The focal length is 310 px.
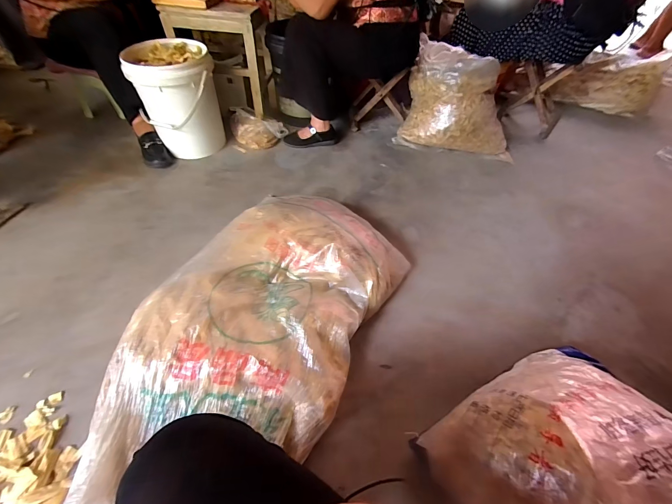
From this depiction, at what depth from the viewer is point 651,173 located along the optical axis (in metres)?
1.311

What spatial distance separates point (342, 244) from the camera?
31.94 inches

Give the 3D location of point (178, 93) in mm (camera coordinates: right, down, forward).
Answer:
(-578, -581, 1127)

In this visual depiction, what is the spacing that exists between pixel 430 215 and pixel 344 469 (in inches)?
33.66

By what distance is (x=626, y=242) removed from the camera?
104.9cm

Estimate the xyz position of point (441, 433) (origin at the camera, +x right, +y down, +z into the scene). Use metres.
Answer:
(0.198, 0.340, 0.576)

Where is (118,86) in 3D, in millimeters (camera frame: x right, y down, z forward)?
(-913, -694, 1292)

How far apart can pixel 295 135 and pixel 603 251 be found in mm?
1259

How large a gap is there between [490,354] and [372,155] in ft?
3.035

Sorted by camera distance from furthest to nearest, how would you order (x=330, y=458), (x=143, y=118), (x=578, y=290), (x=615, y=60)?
(x=615, y=60) → (x=143, y=118) → (x=578, y=290) → (x=330, y=458)

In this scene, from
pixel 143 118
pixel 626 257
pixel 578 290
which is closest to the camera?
pixel 578 290

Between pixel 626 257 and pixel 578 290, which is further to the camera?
pixel 626 257

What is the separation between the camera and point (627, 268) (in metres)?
1.003

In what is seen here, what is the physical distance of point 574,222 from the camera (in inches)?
44.57

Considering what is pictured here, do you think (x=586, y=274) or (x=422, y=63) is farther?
(x=422, y=63)

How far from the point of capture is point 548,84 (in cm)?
146.3

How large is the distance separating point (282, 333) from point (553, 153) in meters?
1.503

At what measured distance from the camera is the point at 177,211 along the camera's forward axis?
3.680 ft

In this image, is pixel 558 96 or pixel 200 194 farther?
pixel 558 96

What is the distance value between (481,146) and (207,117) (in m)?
1.167

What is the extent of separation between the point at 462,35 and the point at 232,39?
115.9cm

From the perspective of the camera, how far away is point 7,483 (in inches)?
22.24

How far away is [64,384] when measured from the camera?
0.706m
